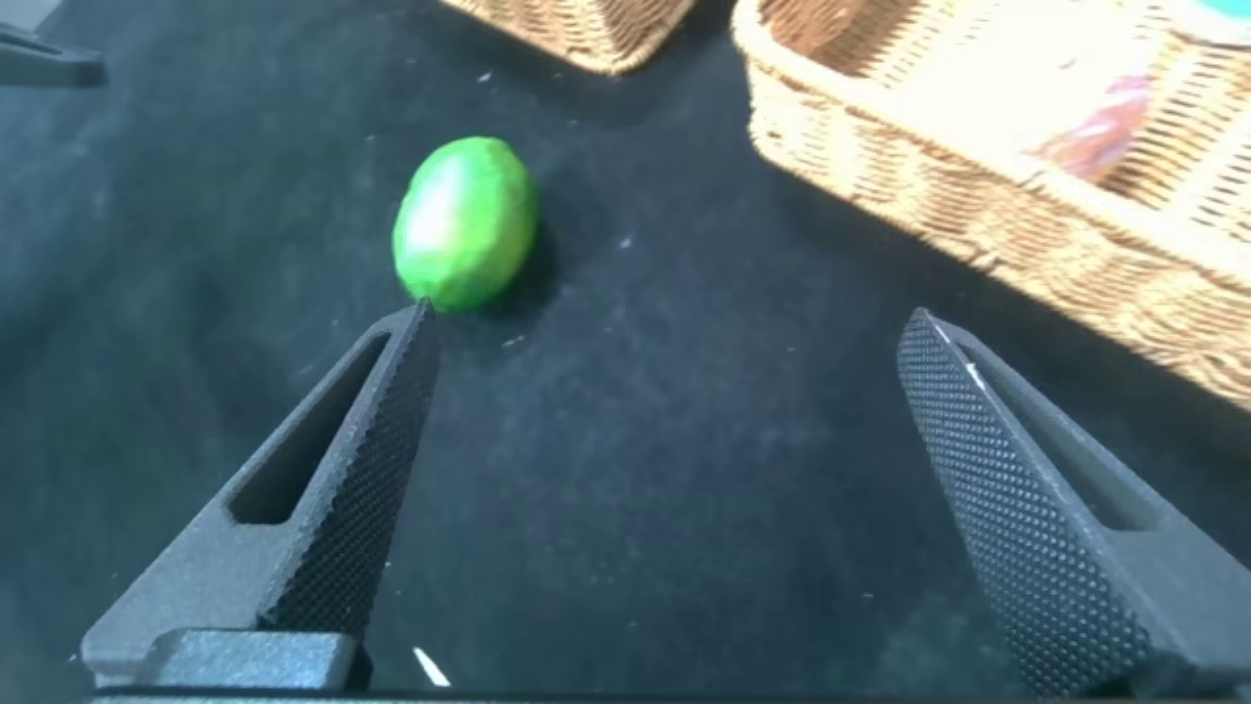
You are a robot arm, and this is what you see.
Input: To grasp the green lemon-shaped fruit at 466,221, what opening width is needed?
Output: Approx. 6.3 cm.
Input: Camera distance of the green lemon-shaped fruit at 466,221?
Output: Approx. 27.7 cm.
